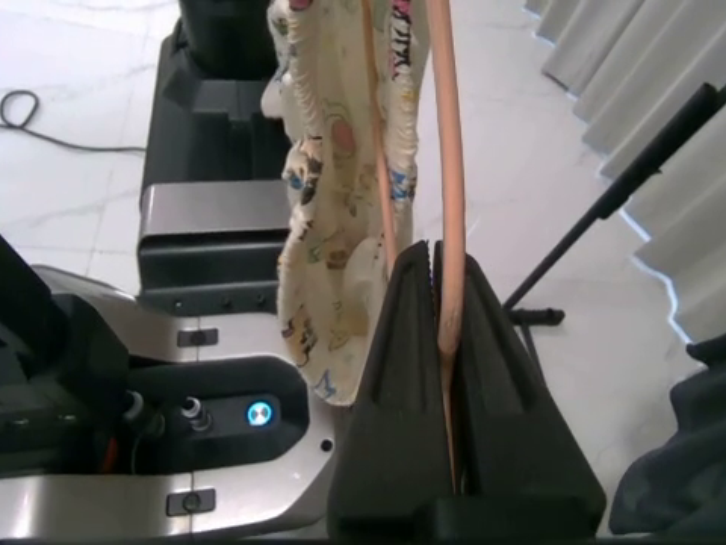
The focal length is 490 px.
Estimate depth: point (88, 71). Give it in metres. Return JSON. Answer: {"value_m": 1.38}
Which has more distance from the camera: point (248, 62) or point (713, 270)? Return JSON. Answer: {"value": "point (713, 270)"}
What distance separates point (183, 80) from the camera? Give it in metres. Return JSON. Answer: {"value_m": 0.44}
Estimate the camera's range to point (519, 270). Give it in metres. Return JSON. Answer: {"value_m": 1.40}
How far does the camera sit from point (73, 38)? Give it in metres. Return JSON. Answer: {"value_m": 1.45}
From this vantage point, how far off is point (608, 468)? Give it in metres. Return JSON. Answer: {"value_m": 1.13}
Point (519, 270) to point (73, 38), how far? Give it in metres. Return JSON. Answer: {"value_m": 1.46}
